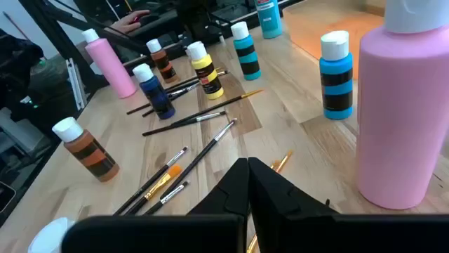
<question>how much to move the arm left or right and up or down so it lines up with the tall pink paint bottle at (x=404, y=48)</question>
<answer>To center the tall pink paint bottle at (x=404, y=48) on the tool axis, the gripper moves 7.9 cm to the right and 5.3 cm up.</answer>
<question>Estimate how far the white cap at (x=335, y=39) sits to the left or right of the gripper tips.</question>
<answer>The left/right gap between the gripper fingers and the white cap at (x=335, y=39) measures 9.7 cm to the right.</answer>
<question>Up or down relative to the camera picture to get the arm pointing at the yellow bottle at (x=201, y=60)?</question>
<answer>From the wrist cam's viewpoint, getting the tool on the yellow bottle at (x=201, y=60) means going up.</answer>
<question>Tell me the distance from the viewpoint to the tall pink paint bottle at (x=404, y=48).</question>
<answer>The depth of the tall pink paint bottle at (x=404, y=48) is 11.5 cm.</answer>
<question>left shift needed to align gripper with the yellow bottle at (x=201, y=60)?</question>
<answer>Yes</answer>
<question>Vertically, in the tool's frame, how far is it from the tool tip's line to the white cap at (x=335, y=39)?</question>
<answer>In the wrist view, the vertical jog that puts the tool tip in line with the white cap at (x=335, y=39) is 5.8 cm up.</answer>
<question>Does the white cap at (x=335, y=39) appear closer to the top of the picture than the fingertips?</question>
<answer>Yes.</answer>
